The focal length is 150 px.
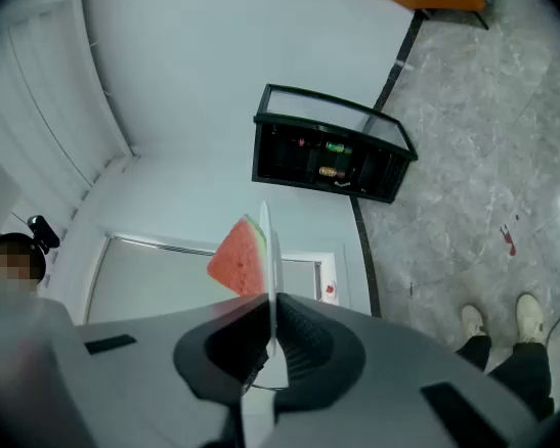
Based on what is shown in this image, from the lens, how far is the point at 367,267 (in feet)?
3.825

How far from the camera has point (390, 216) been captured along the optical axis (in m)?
1.066

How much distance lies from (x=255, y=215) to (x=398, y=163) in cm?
116.7

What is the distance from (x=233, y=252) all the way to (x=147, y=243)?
1484 mm

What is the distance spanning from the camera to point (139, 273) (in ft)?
3.290

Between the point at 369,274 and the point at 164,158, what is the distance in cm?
248.5

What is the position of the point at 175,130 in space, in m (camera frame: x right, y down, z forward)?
(-1.076, -0.963, 1.266)

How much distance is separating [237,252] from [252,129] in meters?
1.517

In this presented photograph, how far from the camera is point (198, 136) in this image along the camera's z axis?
1347 mm

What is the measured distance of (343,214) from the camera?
4.550 feet

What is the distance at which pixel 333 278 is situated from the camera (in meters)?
1.149

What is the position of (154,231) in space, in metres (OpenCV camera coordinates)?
(-1.084, 0.070, 1.119)

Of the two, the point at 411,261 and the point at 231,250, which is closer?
the point at 231,250

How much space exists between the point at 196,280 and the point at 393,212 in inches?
64.12

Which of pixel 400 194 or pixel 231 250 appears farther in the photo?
pixel 400 194

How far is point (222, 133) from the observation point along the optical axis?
1345mm

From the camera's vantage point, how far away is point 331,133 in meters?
0.741

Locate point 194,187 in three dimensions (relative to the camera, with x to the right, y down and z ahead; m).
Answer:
(-0.826, -0.348, 1.354)

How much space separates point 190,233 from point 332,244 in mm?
1157

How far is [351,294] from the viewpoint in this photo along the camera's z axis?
1.055 meters

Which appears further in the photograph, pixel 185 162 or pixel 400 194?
pixel 185 162

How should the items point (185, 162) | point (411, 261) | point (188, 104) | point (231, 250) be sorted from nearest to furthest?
point (231, 250) < point (411, 261) < point (188, 104) < point (185, 162)

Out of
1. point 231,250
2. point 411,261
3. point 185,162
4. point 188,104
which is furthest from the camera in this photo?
point 185,162
